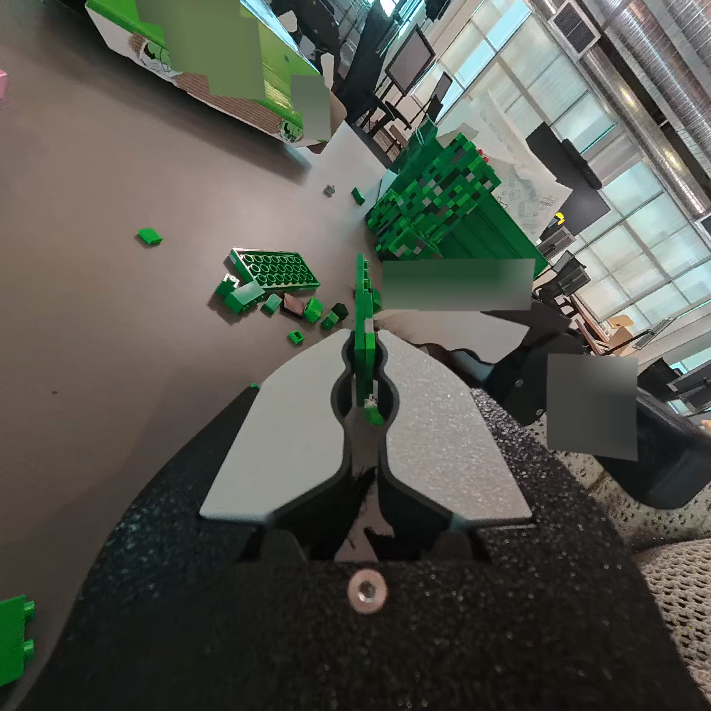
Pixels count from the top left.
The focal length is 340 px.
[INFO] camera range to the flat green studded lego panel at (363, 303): 0.131m
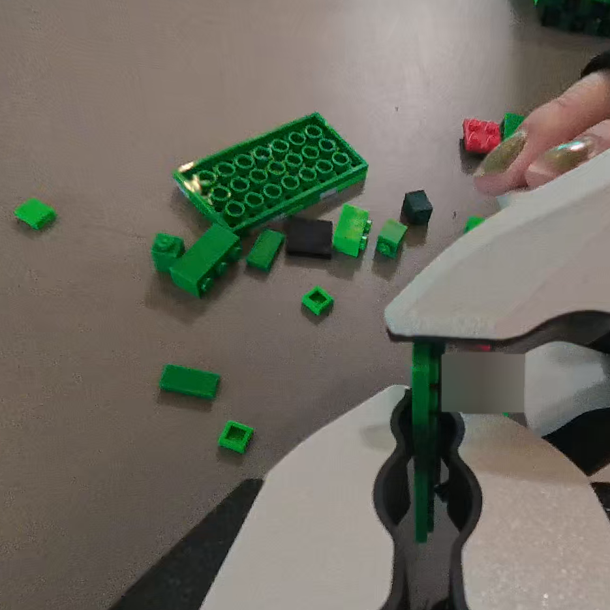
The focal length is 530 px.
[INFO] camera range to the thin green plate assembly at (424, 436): 0.112m
